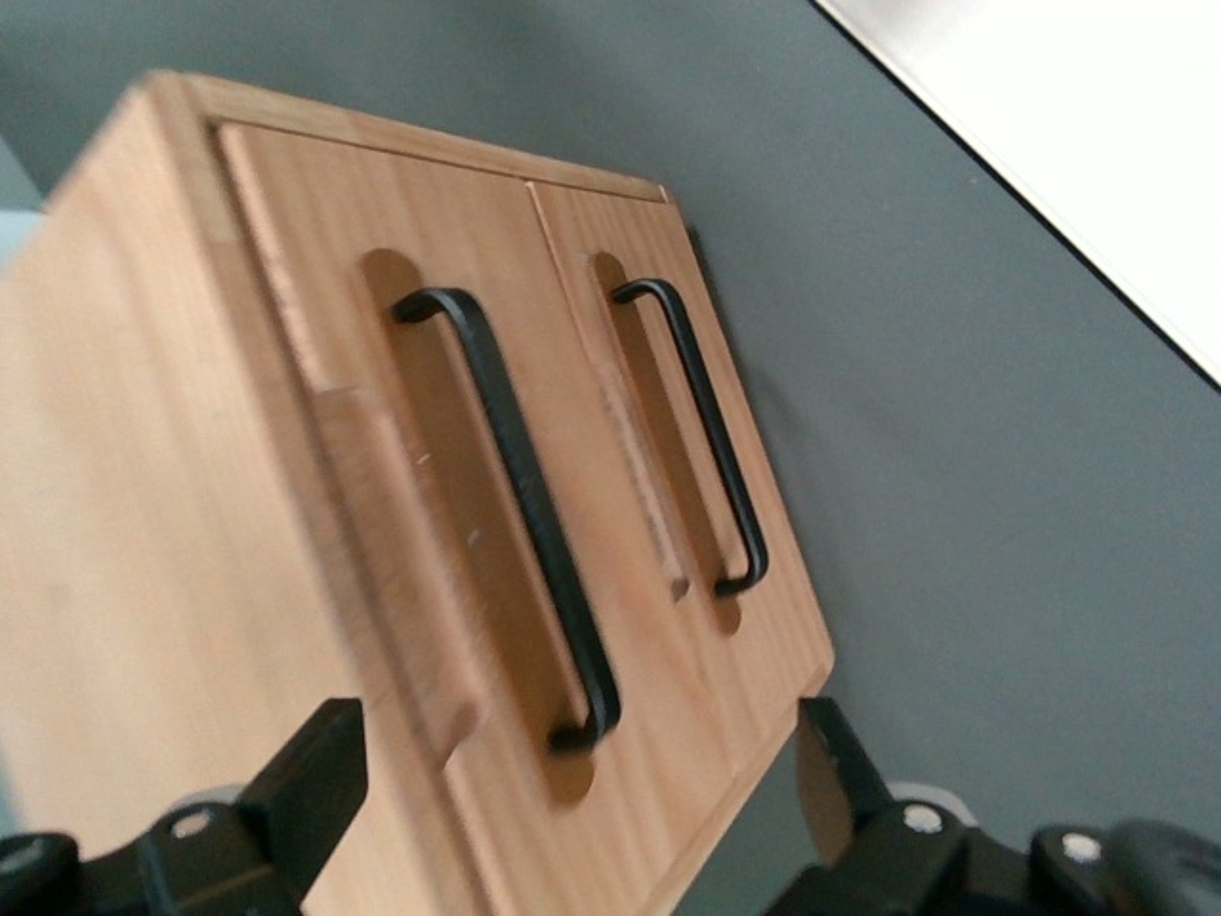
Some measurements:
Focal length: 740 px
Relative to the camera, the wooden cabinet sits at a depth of 22.4 centimeters.
